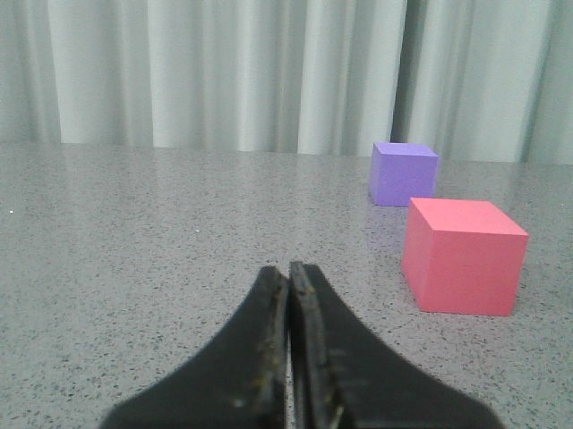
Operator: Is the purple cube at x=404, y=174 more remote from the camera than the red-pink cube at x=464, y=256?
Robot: yes
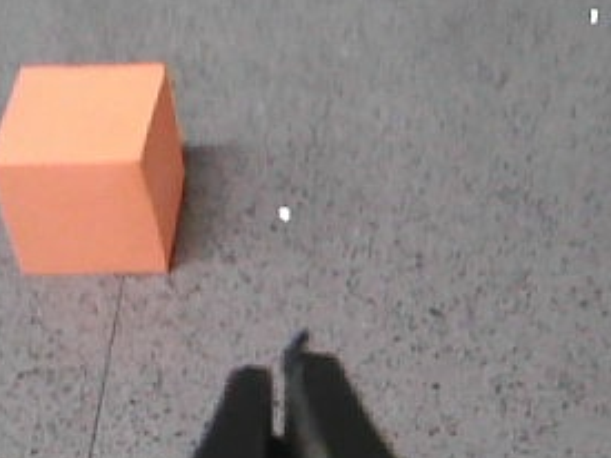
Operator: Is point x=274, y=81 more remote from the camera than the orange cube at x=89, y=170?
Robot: yes
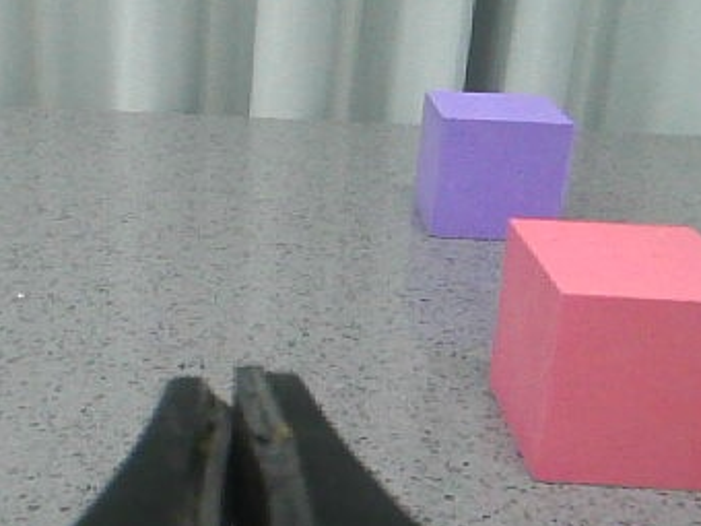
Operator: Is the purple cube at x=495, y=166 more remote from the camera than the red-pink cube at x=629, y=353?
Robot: yes
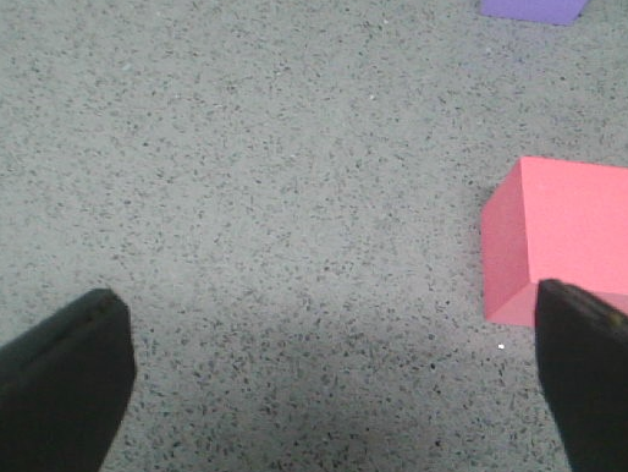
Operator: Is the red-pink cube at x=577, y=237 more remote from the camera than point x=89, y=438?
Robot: yes
